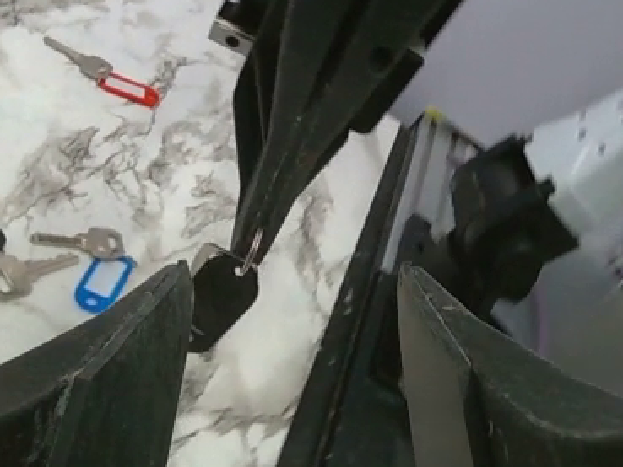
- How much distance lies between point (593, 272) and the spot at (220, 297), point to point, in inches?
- 24.5in.
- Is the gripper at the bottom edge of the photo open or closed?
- The gripper is open.
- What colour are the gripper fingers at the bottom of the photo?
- Black
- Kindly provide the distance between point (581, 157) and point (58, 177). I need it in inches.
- 12.8in.
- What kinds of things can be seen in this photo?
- Keys, key tags, a marbled surface and robot parts
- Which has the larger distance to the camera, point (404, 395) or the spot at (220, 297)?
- Point (404, 395).
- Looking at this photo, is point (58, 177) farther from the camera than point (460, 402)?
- Yes.
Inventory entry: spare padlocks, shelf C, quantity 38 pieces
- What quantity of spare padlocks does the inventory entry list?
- 38 pieces
